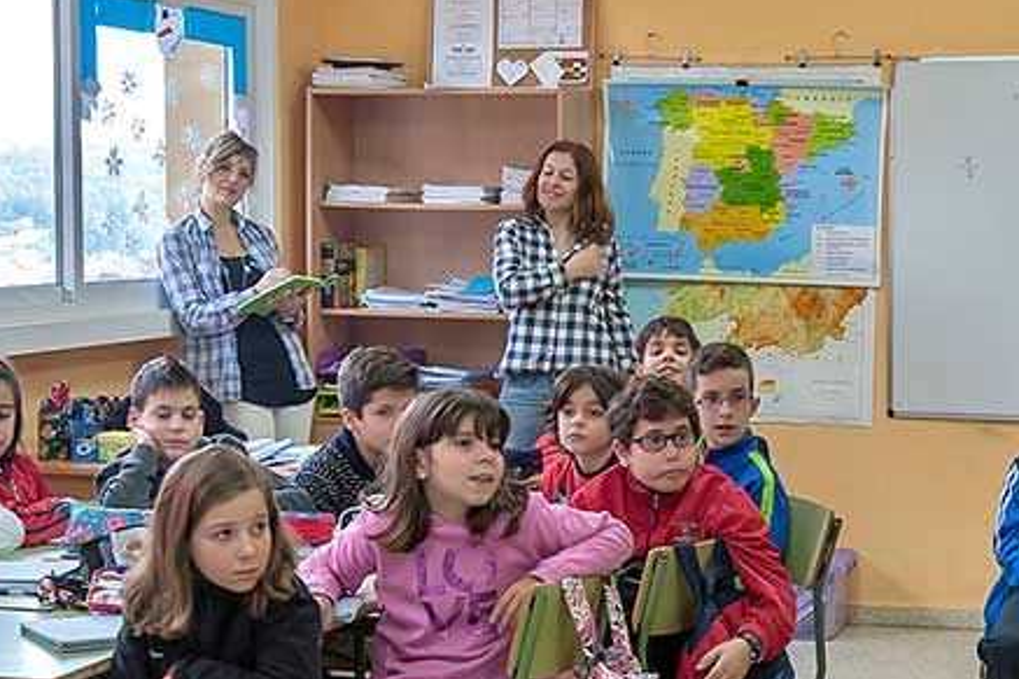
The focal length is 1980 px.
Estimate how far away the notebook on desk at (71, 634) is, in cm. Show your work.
Endpoints: (21, 632), (121, 628)
True span ≈ 15.9 cm
Span in pixels = sqrt((121 - 21)^2 + (632 - 628)^2) = 100 px
Distance = focal length * true span / span in pixels = 1980 * 15.9 / 100 = 314.8 cm
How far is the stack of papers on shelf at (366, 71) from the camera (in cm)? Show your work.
Endpoints: (311, 72), (410, 75)
True span ≈ 34.6 cm
Span in pixels = sqrt((410 - 311)^2 + (75 - 72)^2) = 99 px
Distance = focal length * true span / span in pixels = 1980 * 34.6 / 99 = 692.0 cm
